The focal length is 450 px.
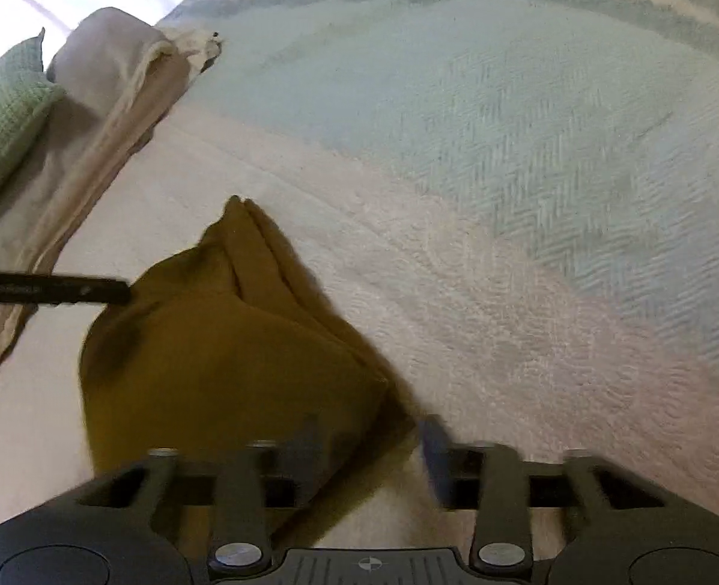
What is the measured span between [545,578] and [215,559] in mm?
49

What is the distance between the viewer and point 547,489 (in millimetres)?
82

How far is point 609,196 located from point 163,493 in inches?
9.48

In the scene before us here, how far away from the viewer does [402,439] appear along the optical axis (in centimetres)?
21.1

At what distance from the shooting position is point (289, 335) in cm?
22.3

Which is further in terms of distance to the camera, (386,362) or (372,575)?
(386,362)

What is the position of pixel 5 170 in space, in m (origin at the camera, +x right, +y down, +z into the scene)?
(-0.511, -0.183, 0.475)

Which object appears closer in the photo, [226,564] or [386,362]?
[226,564]

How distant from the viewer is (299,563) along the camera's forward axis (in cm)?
5.5

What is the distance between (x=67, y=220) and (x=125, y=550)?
2.044 ft

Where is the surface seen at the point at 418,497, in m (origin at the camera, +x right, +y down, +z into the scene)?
(0.027, 0.096, 0.192)

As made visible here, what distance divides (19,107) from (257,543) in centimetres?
70.0

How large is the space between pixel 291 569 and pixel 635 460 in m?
0.168

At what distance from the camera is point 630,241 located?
19.6cm

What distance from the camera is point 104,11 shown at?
0.588 meters

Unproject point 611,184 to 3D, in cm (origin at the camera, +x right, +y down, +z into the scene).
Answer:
(13.9, -6.2, 21.4)

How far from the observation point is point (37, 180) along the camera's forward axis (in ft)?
1.604

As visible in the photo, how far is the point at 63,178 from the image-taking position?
506 mm

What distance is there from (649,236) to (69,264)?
620 mm

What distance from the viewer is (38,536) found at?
49mm
